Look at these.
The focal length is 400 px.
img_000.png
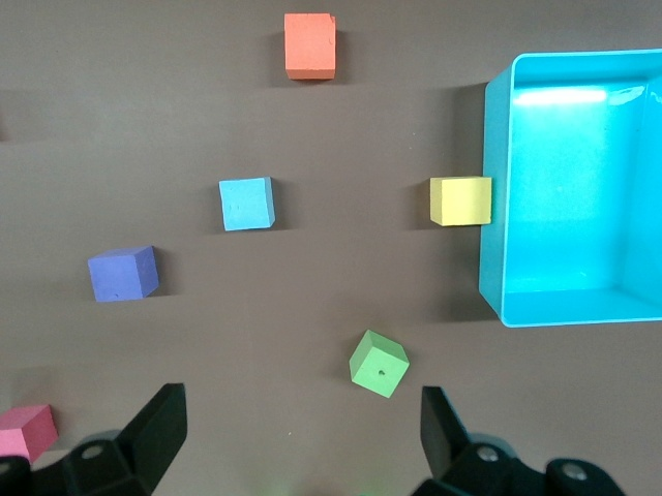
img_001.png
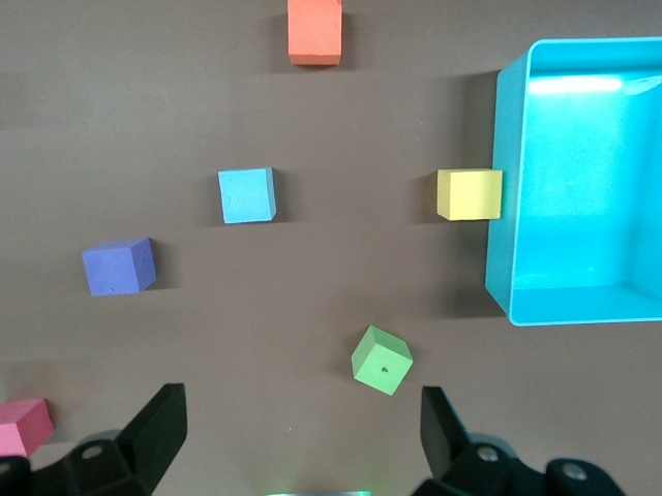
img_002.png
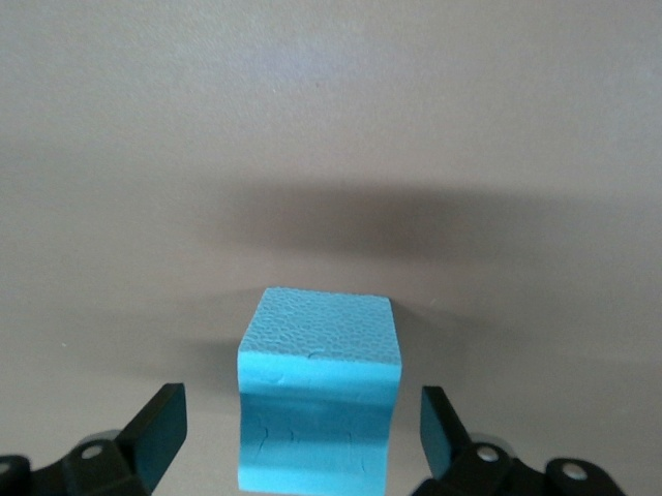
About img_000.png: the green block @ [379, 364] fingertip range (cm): 41
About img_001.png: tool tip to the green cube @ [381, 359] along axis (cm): 36
